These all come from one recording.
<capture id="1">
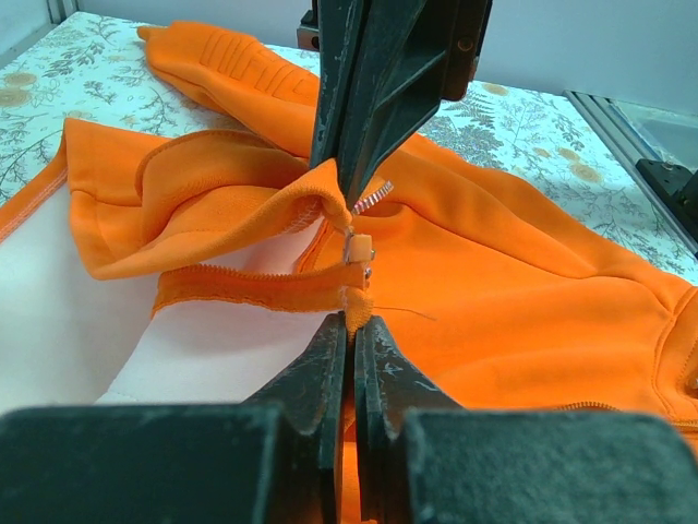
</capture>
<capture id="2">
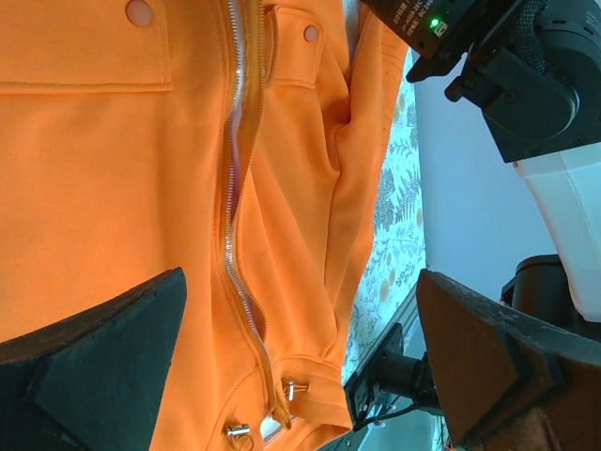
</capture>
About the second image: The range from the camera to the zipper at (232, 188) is 34 centimetres.
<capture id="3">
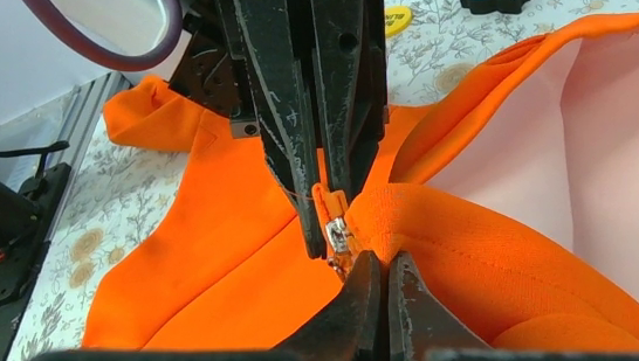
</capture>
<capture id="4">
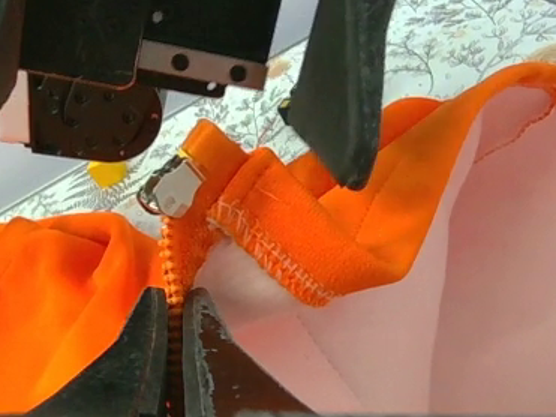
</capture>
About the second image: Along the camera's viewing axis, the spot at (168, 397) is 30 centimetres out.
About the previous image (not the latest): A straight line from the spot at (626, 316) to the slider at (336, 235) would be 10 centimetres long.
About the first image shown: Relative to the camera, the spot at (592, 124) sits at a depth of 65 centimetres.
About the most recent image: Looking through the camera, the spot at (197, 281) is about 14 centimetres away.
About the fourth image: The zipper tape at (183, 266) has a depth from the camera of 13 centimetres.
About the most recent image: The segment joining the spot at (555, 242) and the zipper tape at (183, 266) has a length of 25 centimetres.
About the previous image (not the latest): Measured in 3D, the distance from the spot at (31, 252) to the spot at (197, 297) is 26 centimetres.
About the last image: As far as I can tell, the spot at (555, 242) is 33 centimetres from the camera.
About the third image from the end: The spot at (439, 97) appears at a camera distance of 75 centimetres.
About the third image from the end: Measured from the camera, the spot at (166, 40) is 28 centimetres away.
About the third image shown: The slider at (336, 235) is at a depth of 17 centimetres.
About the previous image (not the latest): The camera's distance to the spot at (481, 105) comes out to 24 centimetres.
